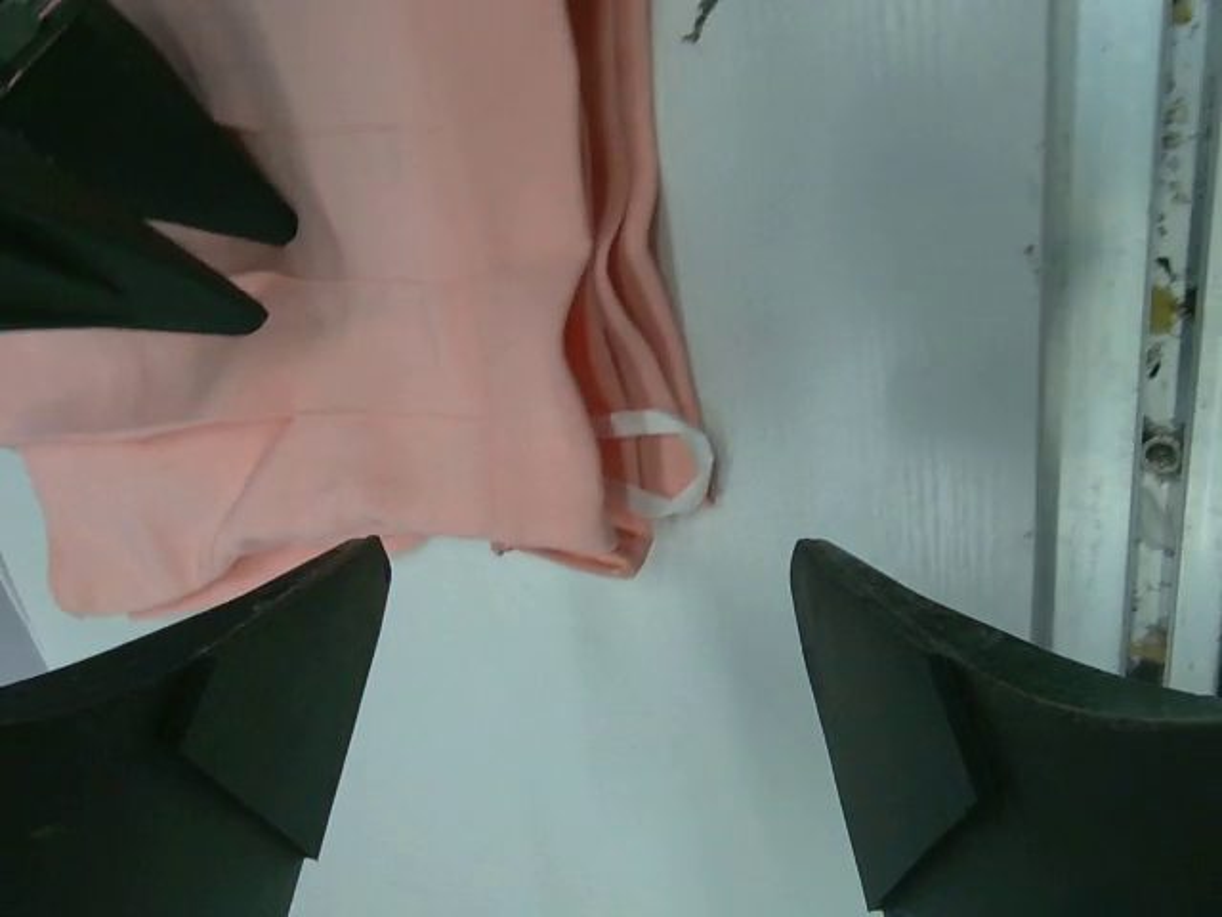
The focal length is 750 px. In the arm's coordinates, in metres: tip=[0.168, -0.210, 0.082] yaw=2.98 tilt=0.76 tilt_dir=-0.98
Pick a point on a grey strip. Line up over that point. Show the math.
Grey strip: at (1156, 383)
Spot straight below the gripper: (732, 453)
Error right in the picture: about 0.090 m
Error up in the picture: about 0.031 m
Picture right, in the arm's axes = (cos(yaw), sin(yaw)) = (cos(2.98), sin(2.98)) = (-0.987, 0.161)
Picture up, in the arm's axes = (-sin(yaw), cos(yaw)) = (-0.161, -0.987)
Move = error right * picture right + error up * picture up = 0.090 * (-0.987, 0.161) + 0.031 * (-0.161, -0.987) = (-0.094, -0.016) m
New position = tip + move = (0.168, -0.210) + (-0.094, -0.016) = (0.074, -0.226) m
Length of the move = sqrt((-0.094)^2 + (-0.016)^2) = 0.095 m
Lined up before the move (within 0.02 m)? 0.095 >= 0.02, so no
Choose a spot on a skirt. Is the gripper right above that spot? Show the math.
Skirt: at (421, 287)
Spot straight below the gripper: (732, 453)
Error right in the picture: about -0.097 m
Error up in the picture: about 0.041 m
Picture right, in the arm's axes = (cos(yaw), sin(yaw)) = (cos(2.98), sin(2.98)) = (-0.987, 0.161)
Picture up, in the arm's axes = (-sin(yaw), cos(yaw)) = (-0.161, -0.987)
Move = error right * picture right + error up * picture up = -0.097 * (-0.987, 0.161) + 0.041 * (-0.161, -0.987) = (0.089, -0.056) m
New position = tip + move = (0.168, -0.210) + (0.089, -0.056) = (0.257, -0.266) m
Length of the move = sqrt(0.089^2 + (-0.056)^2) = 0.105 m
Lined up (within 0.02 m)? 0.105 >= 0.02, so no
